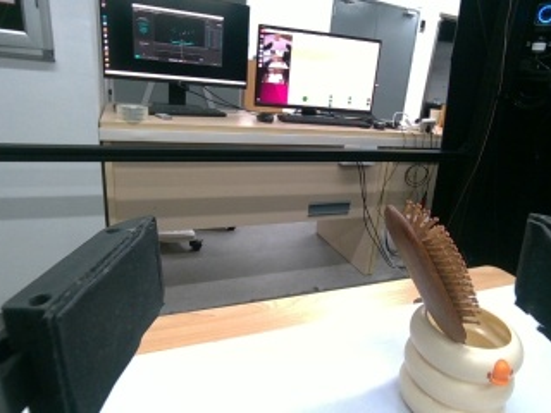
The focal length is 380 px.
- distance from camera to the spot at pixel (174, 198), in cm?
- 145.6 cm.
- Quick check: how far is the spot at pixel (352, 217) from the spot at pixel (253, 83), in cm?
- 78.3 cm.
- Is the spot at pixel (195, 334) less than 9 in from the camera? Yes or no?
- No.
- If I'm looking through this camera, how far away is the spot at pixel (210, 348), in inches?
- 17.4 in.
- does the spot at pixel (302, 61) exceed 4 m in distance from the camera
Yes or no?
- No.
